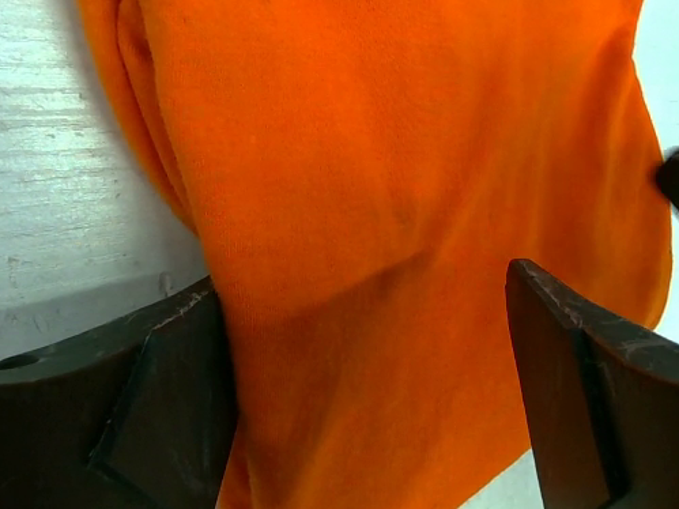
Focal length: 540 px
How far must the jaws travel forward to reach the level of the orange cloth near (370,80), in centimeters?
3.7
